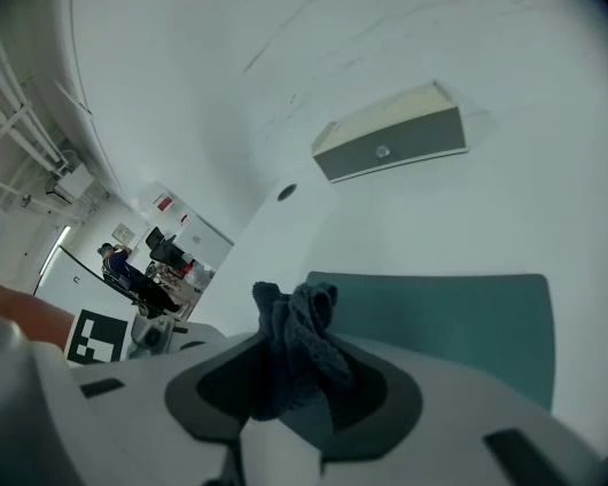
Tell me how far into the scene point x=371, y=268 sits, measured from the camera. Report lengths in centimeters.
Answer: About 16.6 centimeters.
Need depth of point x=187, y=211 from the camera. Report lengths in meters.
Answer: About 1.131 meters.
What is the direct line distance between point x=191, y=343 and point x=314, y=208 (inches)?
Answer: About 10.6 inches.
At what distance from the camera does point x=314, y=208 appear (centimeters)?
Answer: About 30.5 centimeters.
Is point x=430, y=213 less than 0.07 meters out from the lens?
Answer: No.
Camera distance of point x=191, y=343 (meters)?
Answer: About 0.147 meters.
